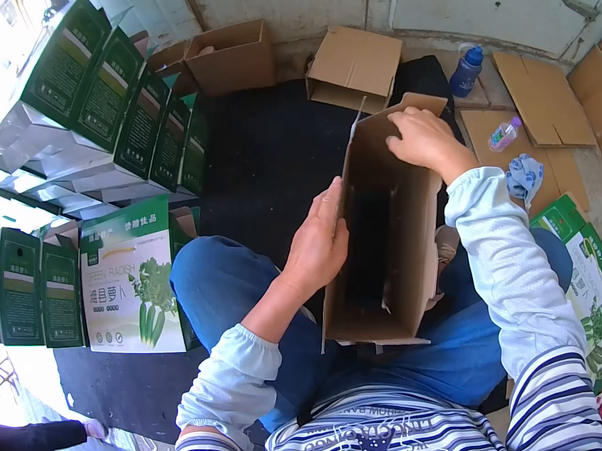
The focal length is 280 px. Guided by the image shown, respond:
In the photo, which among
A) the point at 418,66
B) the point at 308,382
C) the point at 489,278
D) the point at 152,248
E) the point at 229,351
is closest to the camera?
the point at 489,278

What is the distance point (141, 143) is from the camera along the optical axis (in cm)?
55.4

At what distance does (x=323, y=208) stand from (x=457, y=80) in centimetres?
76.1

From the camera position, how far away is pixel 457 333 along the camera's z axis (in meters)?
0.357

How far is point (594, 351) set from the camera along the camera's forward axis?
0.399 meters

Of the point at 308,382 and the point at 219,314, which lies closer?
the point at 219,314

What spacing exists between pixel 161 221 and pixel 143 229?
5.5 centimetres

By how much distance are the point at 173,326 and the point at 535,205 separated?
3.485 ft

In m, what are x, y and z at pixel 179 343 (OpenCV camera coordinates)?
(-0.260, 0.236, 0.501)

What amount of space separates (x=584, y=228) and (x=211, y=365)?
3.462 ft

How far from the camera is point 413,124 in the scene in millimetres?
309

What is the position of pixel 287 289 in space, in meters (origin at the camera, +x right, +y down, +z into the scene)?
(-0.017, 0.074, 0.318)

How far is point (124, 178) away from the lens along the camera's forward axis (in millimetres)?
673

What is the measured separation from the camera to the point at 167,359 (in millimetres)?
772

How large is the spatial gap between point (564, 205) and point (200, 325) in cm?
103.7

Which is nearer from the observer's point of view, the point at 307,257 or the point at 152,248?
the point at 307,257

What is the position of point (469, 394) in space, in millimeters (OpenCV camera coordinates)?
(256, 276, 325)

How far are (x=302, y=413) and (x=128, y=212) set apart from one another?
564 millimetres

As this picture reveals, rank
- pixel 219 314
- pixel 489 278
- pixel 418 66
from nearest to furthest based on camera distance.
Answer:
1. pixel 489 278
2. pixel 219 314
3. pixel 418 66

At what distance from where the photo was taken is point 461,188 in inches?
10.02

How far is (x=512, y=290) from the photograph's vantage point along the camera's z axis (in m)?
0.212

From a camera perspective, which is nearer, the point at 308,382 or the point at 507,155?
the point at 308,382

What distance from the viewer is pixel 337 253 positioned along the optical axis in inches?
12.88
